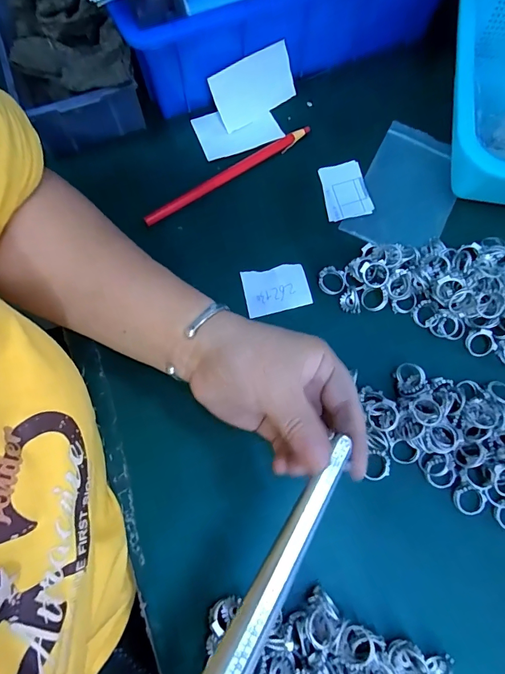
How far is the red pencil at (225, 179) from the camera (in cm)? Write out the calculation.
Edges: (144, 222), (310, 129)
Physical size across the line of sight ≈ 16.6 cm
Size in pixels = sqrt((310 - 144)^2 + (222 - 129)^2) = 190 px
Focal length ≈ 400 px
Depth = focal length * physical size / size in pixels = 400 * 16.6 / 190 = 34.9 cm
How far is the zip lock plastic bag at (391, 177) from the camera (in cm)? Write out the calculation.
Edges: (433, 137), (378, 245)
Physical size across the line of sight ≈ 10.6 cm
Size in pixels = sqrt((433 - 378)^2 + (245 - 137)^2) = 121 px
Depth = focal length * physical size / size in pixels = 400 * 10.6 / 121 = 35.0 cm
